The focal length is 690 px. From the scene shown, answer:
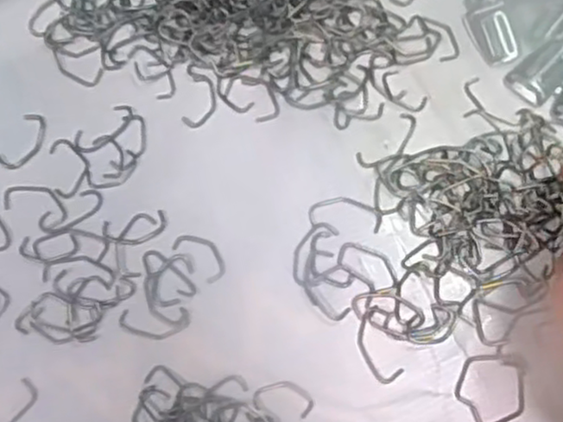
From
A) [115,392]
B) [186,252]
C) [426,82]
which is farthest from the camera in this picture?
[426,82]

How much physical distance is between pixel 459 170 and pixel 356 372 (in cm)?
13.5

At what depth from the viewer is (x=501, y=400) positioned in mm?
367

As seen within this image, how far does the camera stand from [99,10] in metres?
0.448

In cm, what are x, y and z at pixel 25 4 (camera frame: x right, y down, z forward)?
(-16.4, -13.0, 44.2)

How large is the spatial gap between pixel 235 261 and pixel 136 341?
71 millimetres

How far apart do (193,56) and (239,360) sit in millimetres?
192

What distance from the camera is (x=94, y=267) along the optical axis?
0.380 metres

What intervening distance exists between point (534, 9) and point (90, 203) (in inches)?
11.85

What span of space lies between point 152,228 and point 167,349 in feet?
0.235

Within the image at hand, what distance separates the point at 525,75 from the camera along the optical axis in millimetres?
448

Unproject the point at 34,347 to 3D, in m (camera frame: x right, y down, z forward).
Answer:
(-0.134, 0.074, 0.359)

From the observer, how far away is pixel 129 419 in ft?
1.140

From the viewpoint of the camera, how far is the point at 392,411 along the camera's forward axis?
36.1cm

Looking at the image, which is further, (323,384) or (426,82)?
(426,82)

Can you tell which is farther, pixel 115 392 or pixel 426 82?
pixel 426 82

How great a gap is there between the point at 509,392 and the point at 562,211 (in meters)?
0.111

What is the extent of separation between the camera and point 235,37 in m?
0.443

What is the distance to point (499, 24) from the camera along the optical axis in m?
0.460

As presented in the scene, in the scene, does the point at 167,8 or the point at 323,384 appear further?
the point at 167,8

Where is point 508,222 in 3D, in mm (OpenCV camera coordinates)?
(127, 8, 407)

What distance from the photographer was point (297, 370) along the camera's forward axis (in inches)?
14.40

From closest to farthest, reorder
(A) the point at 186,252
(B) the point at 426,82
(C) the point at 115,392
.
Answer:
(C) the point at 115,392, (A) the point at 186,252, (B) the point at 426,82
